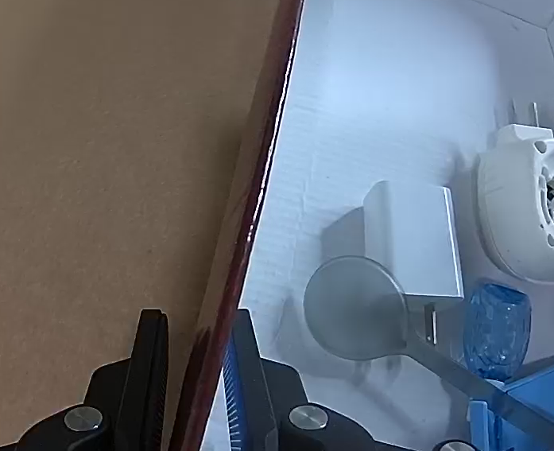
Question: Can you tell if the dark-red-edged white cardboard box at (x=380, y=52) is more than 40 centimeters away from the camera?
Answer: Nope.

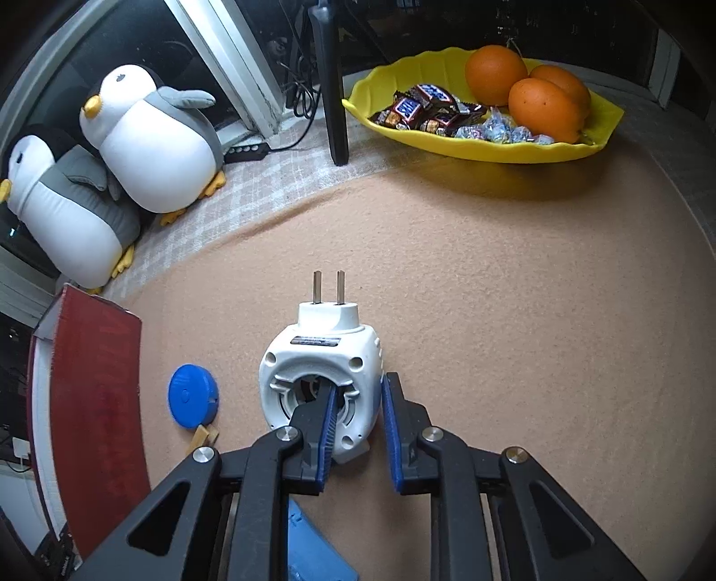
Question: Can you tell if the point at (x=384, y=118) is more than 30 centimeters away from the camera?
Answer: Nope.

